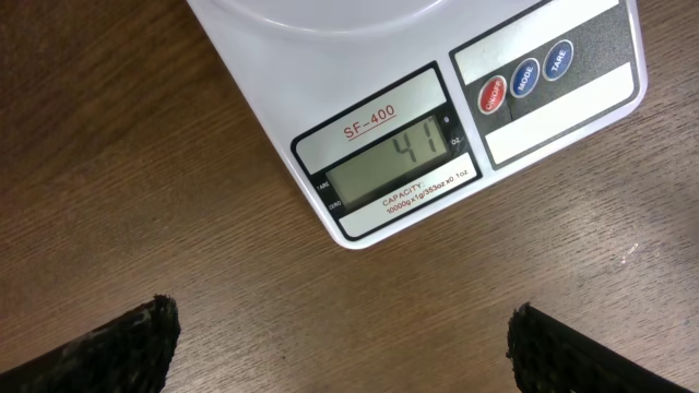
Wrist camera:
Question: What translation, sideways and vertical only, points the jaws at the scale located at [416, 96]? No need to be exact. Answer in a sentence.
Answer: For the TCP to aim directly at the scale located at [416, 96], the required in-plane correction is 1 in right and 2 in up.

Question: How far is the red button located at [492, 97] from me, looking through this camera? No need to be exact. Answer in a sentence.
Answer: The z-distance from the camera to the red button located at [492, 97] is 6 in.

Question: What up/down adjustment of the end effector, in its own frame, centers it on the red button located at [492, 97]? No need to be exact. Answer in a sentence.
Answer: From the hand camera's perspective, the red button located at [492, 97] is offset from the gripper centerline by 2 in up.

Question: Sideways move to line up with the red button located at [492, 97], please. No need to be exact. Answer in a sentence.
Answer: The lateral shift required before the jaws line up with the red button located at [492, 97] is 2 in right.

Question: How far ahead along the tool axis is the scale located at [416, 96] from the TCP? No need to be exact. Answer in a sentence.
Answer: Projected onto the approach axis, the distance from the fingertips to the scale located at [416, 96] comes to 3 in.

